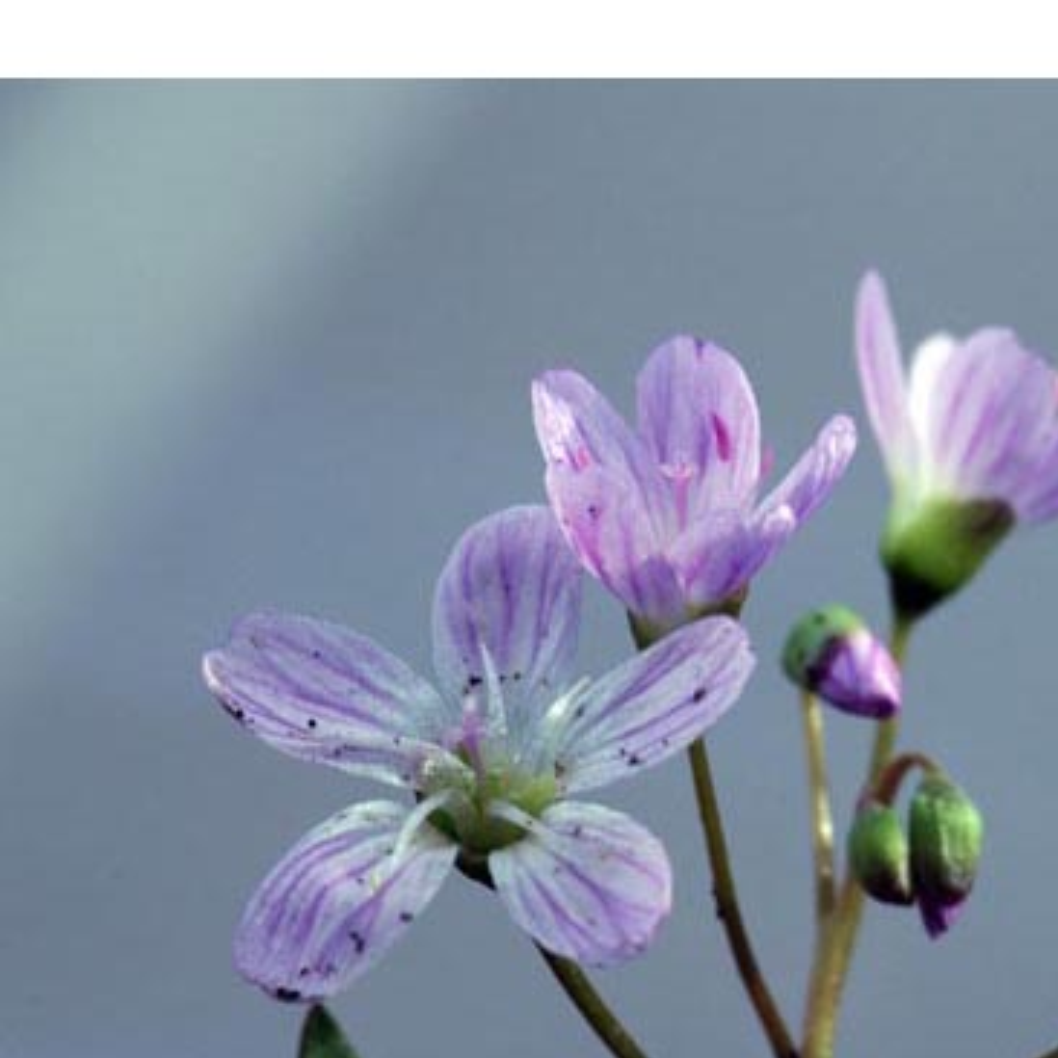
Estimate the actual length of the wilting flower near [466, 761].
17mm
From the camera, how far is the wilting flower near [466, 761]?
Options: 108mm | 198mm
108mm
